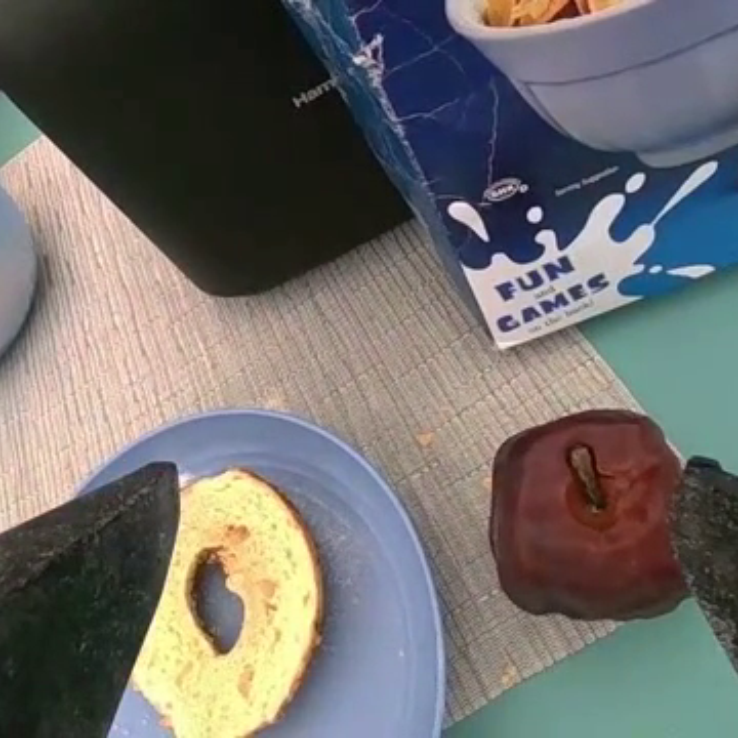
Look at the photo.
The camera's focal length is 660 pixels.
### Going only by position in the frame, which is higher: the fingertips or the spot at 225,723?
the fingertips

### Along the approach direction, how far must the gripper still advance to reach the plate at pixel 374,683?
8.1 cm

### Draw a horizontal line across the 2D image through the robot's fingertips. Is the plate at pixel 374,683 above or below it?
below

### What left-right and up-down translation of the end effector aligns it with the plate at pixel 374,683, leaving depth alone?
0.4 cm to the left, then 12.6 cm down

